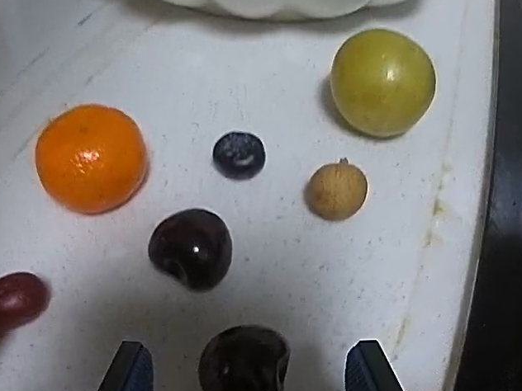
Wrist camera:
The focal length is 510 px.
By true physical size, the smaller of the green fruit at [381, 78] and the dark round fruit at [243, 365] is the dark round fruit.
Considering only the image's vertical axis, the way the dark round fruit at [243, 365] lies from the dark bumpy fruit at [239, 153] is down.
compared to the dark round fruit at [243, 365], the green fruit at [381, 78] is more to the right in this shot.
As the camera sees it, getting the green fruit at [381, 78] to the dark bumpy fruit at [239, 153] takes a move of 59 mm left, 31 mm down and 6 mm forward.
